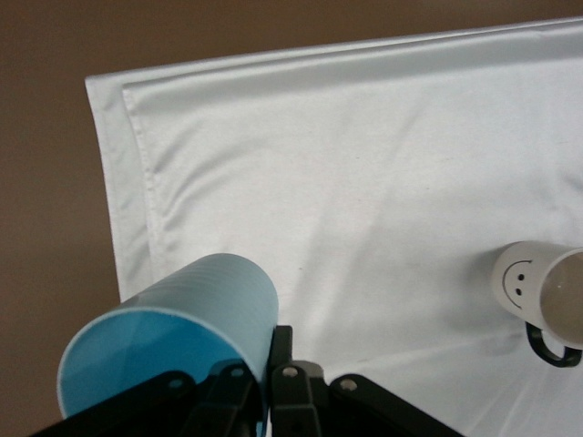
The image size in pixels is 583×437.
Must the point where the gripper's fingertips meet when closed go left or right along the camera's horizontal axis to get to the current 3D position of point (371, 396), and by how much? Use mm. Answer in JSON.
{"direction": "right", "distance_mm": 33}

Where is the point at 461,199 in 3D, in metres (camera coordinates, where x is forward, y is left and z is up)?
(0.399, -0.190, 0.026)

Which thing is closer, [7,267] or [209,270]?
[209,270]

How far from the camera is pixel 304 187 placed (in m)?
0.401

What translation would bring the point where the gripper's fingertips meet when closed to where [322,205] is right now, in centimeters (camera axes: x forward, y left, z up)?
(23.8, -4.3, 8.2)

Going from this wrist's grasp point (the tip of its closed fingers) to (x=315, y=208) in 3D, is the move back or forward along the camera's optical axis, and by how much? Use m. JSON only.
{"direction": "forward", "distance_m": 0.238}

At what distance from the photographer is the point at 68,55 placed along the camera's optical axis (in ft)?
1.299

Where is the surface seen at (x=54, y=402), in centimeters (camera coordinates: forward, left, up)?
(42.2, 29.0, -21.8)

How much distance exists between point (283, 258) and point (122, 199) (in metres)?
0.198

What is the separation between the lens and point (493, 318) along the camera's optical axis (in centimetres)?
40.8

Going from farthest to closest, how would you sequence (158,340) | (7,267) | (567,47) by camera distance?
(7,267) > (567,47) > (158,340)

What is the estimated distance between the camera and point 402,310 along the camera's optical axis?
0.408m

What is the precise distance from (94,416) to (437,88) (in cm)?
41.8

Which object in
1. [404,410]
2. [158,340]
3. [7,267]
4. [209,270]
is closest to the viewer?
[404,410]

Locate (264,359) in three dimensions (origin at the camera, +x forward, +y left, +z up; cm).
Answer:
(12.5, 1.1, -4.9)

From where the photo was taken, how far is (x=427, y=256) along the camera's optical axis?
0.404m

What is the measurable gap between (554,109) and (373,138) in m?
0.204

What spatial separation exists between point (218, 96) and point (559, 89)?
0.381 m

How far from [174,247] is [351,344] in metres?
0.235

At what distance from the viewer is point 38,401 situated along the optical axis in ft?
1.386

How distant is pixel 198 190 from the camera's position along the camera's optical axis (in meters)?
0.403

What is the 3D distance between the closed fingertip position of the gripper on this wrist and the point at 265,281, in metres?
0.035

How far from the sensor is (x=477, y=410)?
41.4 cm

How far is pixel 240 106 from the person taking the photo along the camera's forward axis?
0.395 metres

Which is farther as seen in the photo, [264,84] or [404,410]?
[264,84]

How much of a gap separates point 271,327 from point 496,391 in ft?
1.286
